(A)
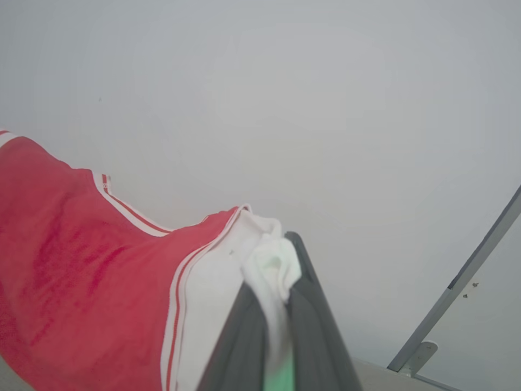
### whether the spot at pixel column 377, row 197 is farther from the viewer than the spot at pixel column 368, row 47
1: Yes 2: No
1

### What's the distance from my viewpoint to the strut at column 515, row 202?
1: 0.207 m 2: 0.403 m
2

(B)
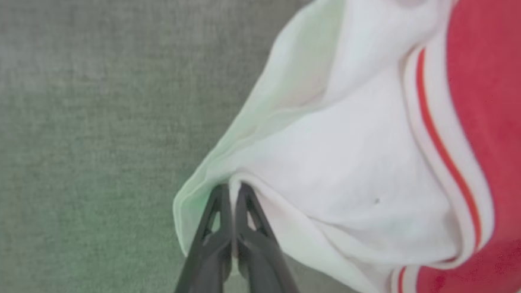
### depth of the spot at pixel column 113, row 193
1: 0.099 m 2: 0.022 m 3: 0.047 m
1

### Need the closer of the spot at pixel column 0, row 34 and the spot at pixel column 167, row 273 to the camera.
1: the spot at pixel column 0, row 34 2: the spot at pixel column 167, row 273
1

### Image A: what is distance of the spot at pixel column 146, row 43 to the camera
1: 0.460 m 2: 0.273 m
1

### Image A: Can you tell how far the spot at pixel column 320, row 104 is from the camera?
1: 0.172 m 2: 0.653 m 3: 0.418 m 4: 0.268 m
3

